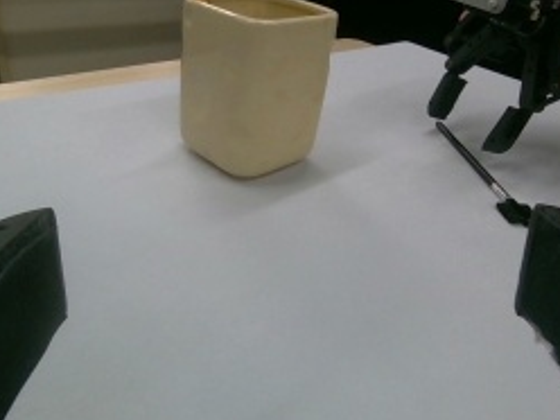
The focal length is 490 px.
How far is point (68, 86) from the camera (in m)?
0.51
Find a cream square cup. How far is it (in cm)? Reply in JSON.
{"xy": [256, 32], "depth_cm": 28.2}
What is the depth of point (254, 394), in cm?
20.2
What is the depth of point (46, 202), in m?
0.30
